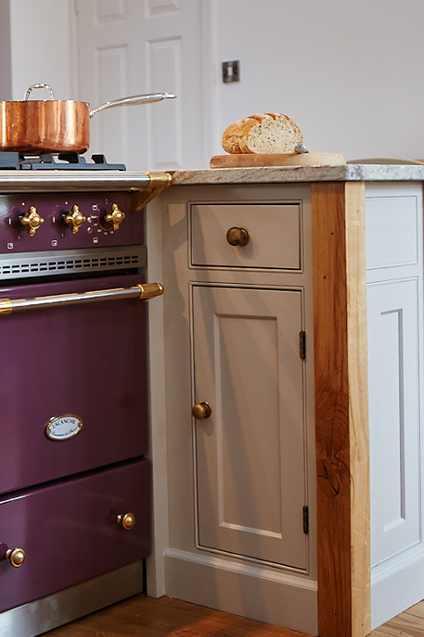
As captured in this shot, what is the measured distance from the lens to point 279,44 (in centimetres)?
405

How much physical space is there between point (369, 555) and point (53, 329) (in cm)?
74

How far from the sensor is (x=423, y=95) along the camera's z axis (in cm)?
363

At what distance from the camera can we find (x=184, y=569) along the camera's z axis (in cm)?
205

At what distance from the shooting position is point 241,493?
1.95 meters

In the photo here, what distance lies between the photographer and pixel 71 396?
73.2 inches

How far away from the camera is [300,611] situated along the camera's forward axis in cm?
188

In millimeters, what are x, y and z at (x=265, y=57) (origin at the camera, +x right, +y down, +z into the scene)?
(240, -1156, 4102)

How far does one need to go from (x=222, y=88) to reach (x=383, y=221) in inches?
101

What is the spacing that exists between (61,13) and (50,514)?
142 inches

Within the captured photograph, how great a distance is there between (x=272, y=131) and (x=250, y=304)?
1.31ft

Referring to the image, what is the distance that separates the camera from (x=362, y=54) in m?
3.80

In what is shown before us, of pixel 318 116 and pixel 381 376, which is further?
pixel 318 116

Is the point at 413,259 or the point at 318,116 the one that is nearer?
the point at 413,259

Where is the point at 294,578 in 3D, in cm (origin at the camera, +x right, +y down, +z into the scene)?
(16, 50, 188)

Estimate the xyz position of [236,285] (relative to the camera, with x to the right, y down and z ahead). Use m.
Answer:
(0.05, -0.07, 1.92)

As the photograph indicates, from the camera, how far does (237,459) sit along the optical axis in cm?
195

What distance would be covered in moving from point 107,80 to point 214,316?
3.06 metres

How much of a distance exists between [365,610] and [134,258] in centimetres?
83

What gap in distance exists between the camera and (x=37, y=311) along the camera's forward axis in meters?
1.77

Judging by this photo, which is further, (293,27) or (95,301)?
(293,27)
